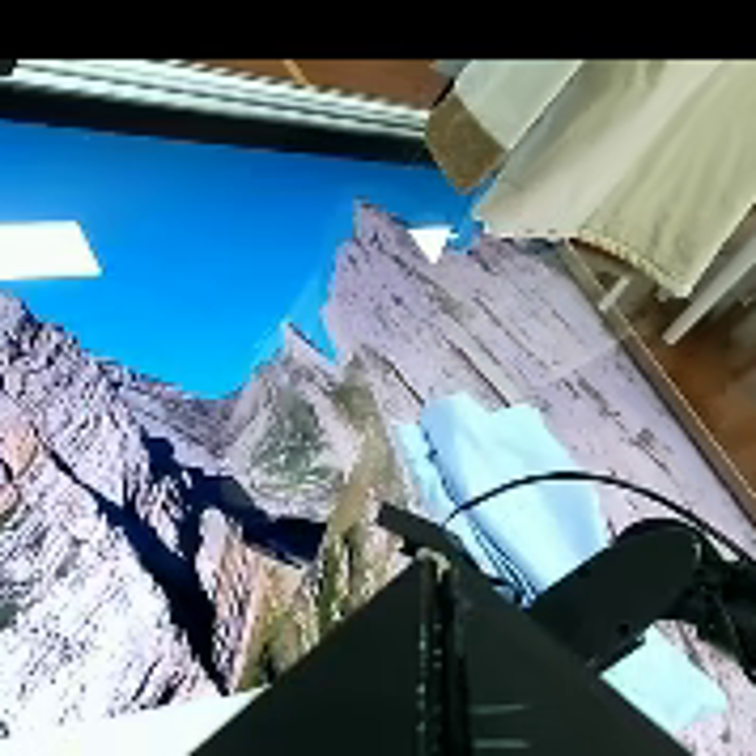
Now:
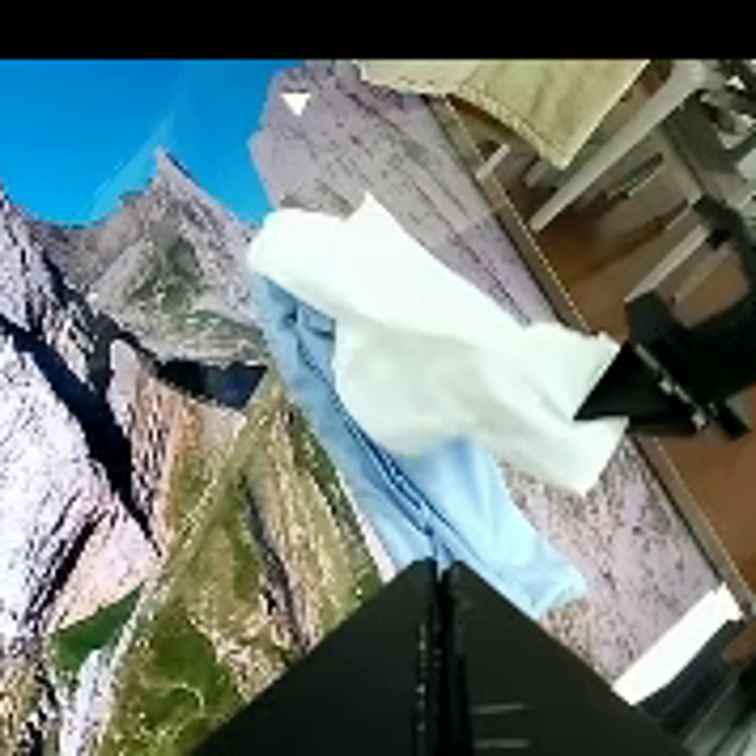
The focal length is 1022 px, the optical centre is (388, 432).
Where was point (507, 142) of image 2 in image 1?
[628, 274]
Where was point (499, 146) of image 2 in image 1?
[620, 279]
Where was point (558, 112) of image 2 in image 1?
[676, 245]
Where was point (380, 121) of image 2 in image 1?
[504, 267]
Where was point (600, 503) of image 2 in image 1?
hidden
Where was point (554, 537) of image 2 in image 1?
[695, 660]
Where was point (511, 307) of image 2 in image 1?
[641, 434]
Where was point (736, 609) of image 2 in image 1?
out of view
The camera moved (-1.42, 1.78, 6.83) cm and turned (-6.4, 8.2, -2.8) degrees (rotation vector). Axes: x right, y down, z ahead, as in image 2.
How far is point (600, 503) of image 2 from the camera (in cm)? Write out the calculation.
Same point in image 1: hidden, so can't triangulate
Depth ≈ 104.3 cm
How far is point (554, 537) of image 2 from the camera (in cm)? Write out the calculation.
Same point in image 1: (695, 660)
Lens distortion: small
With the camera's turn undone = (695, 660) rotated by (6.4, -8.2, 2.8) degrees = (529, 548)
Parallax in x = 529 - 554 = -25 px
Pixels from centre = 529 - 388 = 141 px
Depth = (focal length × move right - pixels from centre × move ahead) / parallax = (1022 × (-1.42) - 141 × 6.83) / (-25) = (-1451.24 - 963.03) / (-25) = -2414.27 / (-25) = 96.6 cm
